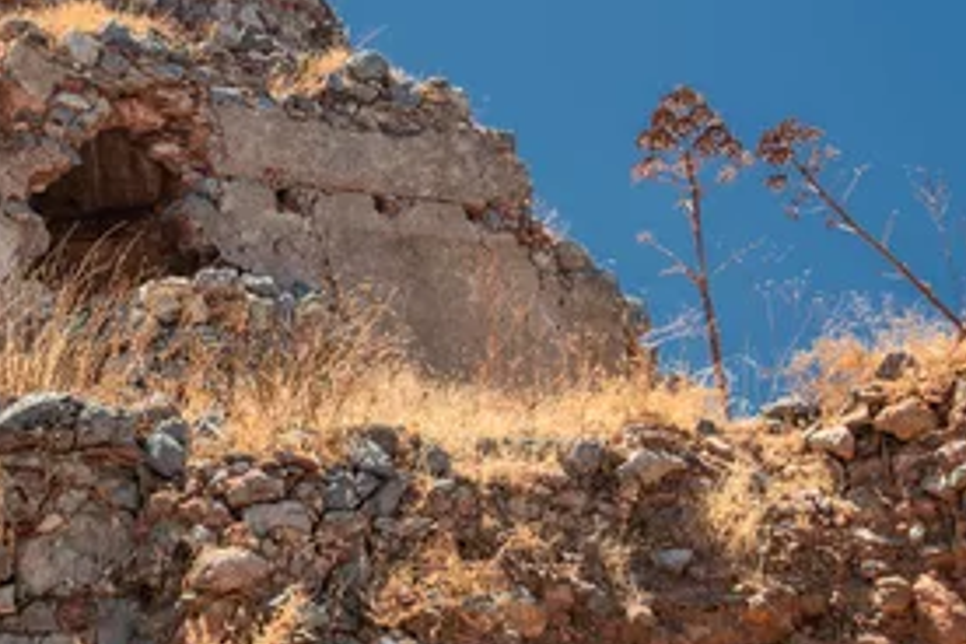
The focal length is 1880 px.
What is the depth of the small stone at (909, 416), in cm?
810.9
